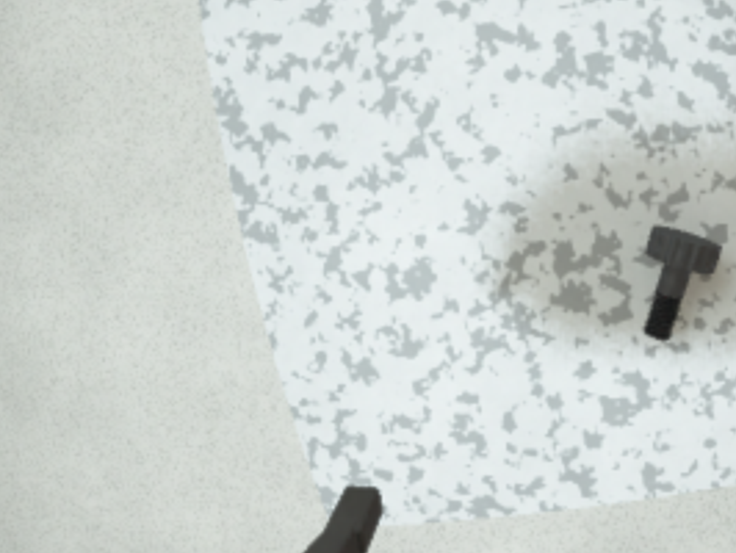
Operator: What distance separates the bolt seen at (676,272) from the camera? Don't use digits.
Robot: nineteen centimetres
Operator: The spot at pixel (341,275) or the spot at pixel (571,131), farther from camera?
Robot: the spot at pixel (341,275)
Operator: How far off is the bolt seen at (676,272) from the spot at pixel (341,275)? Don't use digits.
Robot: twelve centimetres
